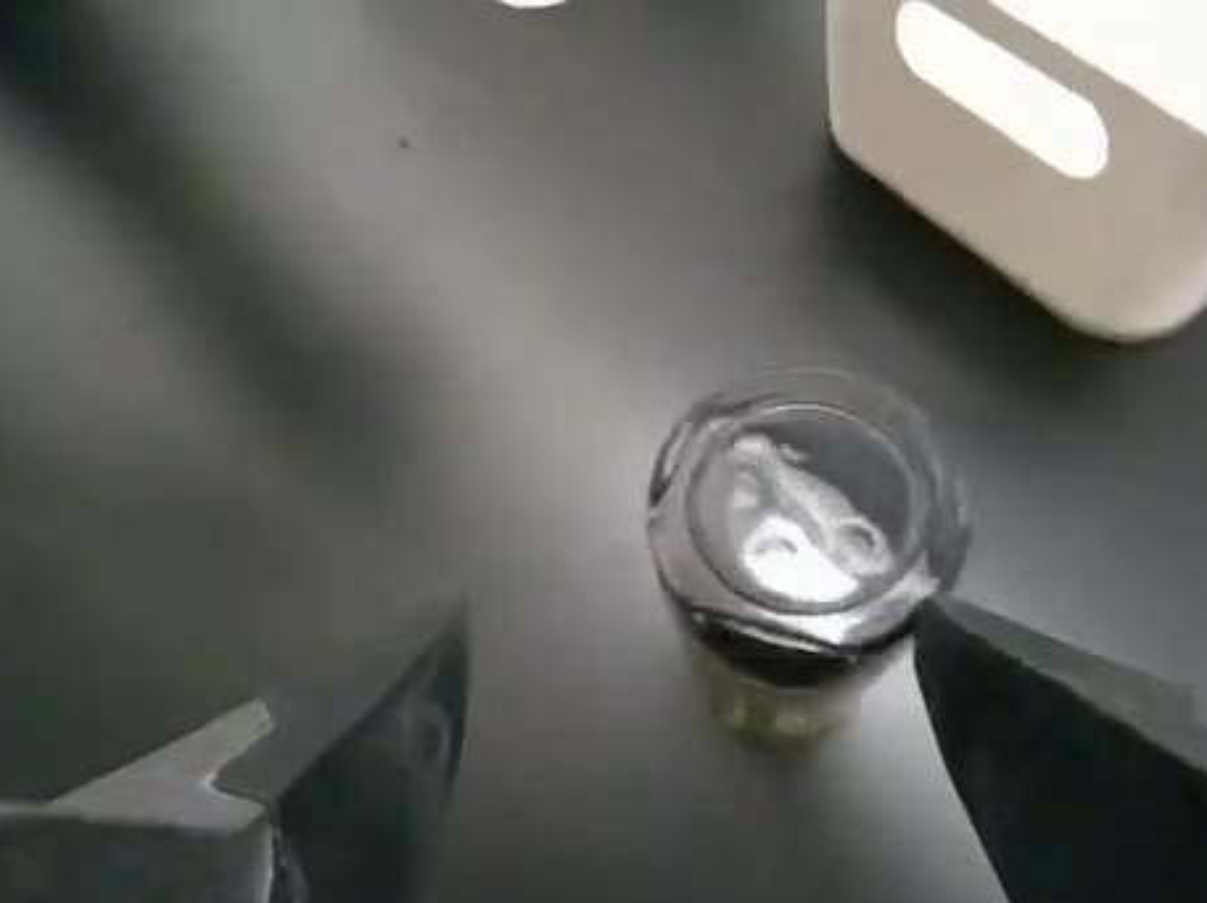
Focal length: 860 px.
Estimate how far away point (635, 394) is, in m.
0.25
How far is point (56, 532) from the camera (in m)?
0.26
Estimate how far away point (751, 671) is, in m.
0.12
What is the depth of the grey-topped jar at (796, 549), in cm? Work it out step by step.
Actual size ≈ 4.1 cm
Edge pixels: (675, 600), (956, 484)
Apparent size = √((956 - 675)² + (600 - 484)²) = 304 px
Depth = focal length · actual size / apparent size = 860 · 4.1 / 304 = 11.6 cm
